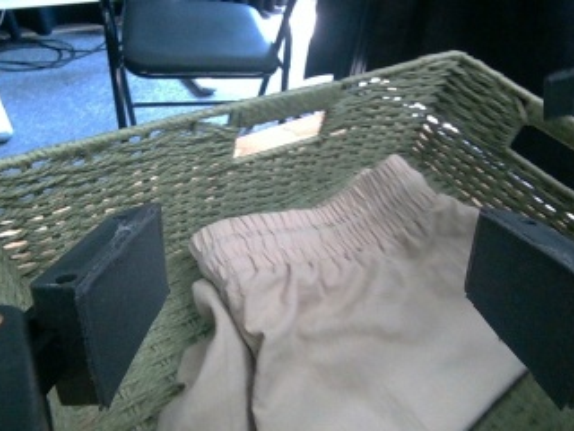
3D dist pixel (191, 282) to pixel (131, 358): 7.9 in.
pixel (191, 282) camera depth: 10.8 in.
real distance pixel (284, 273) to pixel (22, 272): 6.0 in.
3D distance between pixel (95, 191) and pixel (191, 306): 3.9 in.
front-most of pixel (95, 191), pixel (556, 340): Pixel (556, 340).
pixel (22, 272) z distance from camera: 8.7 in.
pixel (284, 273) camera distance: 9.3 in.
